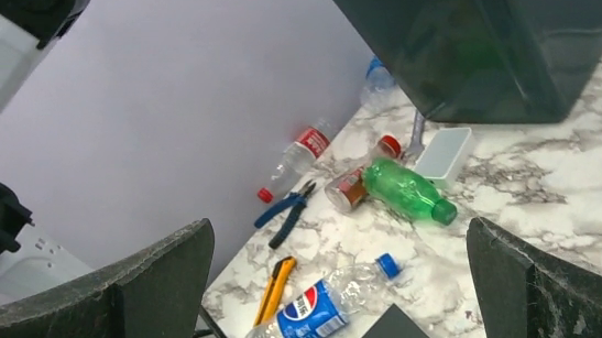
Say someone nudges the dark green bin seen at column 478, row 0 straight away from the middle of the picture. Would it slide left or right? Right.
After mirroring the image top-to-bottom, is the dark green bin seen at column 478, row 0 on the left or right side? Right.
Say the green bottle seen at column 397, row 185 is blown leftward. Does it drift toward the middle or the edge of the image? The middle.
